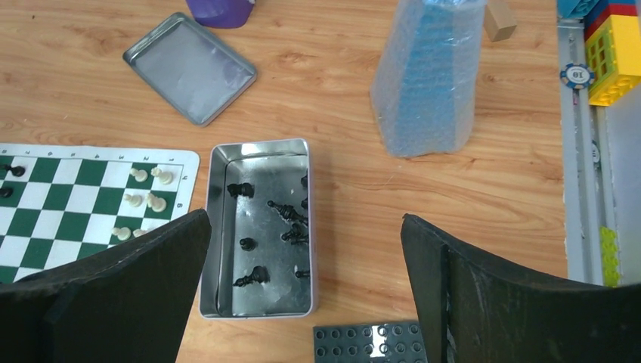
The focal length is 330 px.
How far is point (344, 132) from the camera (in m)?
0.422
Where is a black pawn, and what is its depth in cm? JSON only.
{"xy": [259, 276], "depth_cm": 35.9}
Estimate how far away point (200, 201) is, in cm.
40.9
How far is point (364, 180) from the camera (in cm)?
39.7
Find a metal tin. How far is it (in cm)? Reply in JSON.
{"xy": [183, 60], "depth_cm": 48.8}
